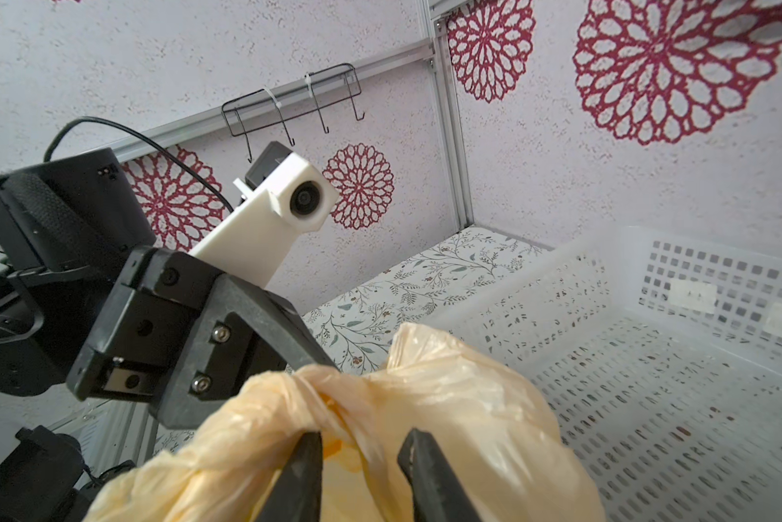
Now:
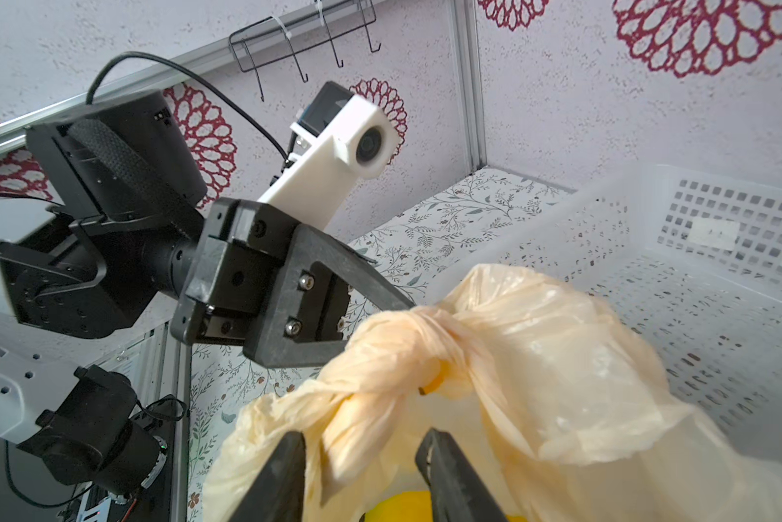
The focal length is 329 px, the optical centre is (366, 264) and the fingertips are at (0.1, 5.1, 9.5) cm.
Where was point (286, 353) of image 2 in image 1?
[188, 413]
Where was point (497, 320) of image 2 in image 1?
[410, 388]
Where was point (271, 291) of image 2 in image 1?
[184, 344]
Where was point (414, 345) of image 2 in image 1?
[275, 413]
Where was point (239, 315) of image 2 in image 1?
[148, 368]
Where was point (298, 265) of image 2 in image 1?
[213, 316]
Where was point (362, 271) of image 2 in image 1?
[276, 324]
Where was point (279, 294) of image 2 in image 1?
[190, 346]
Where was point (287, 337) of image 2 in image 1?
[192, 394]
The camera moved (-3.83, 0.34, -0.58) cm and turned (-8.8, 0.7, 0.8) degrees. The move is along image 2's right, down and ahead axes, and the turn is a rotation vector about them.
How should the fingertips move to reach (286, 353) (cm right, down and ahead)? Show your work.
Same point in image 1: (188, 413)
Lens distortion: small
Without the rotation = (188, 413) rotated by (8.8, -0.7, -0.8) degrees = (194, 359)
Disparity in x = 194 − 286 = -92 px
Pixels from centre = 194 − 366 = -172 px
Depth = (focal length × move right − pixels from centre × move ahead) / disparity = (329 × (-3.83) − (-172) × (-0.58)) / (-92) = (-1260.07 − 99.76) / (-92) = -1359.83 / (-92) = 14.8 cm
Right of the camera ≈ -3.6 cm
Down from the camera ≈ 3.7 cm
From the fingertips = (right, down, depth) − fingertips = (-3.6, 3.7, 14.8) − (0.1, 5.1, 9.5) = (-3.7, -1.4, 5.3) cm
Is that point where the fingertips would close? no
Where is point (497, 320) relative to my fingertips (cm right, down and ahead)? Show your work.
Same point in image 1: (410, 388)
Lens distortion: small
Without the rotation = (410, 388) rotated by (8.8, -0.7, -0.8) degrees = (405, 332)
Disparity in x = 405 − 497 = -92 px
Pixels from centre = 405 − 366 = 39 px
Depth = (focal length × move right − pixels from centre × move ahead) / disparity = (329 × (-3.83) − 39 × (-0.58)) / (-92) = (-1260.07 − (-22.62)) / (-92) = -1237.45 / (-92) = 13.5 cm
Right of the camera ≈ 5.4 cm
Down from the camera ≈ 2.1 cm
From the fingertips = (right, down, depth) − fingertips = (5.4, 2.1, 13.5) − (0.1, 5.1, 9.5) = (5.3, -3.0, 4.0) cm
Is that point where the fingertips would close? no
